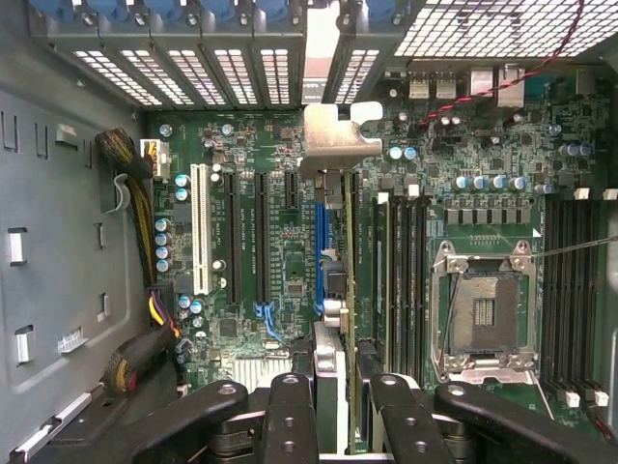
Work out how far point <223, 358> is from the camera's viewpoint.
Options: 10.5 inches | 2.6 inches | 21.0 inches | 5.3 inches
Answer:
10.5 inches
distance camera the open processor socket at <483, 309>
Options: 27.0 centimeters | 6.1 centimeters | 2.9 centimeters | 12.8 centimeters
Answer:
27.0 centimeters
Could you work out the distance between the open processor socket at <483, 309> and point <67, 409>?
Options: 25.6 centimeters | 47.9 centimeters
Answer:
25.6 centimeters
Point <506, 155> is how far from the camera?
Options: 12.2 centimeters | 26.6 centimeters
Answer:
26.6 centimeters
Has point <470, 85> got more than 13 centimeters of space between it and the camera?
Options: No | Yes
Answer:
Yes
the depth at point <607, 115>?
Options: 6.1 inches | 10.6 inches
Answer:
10.6 inches
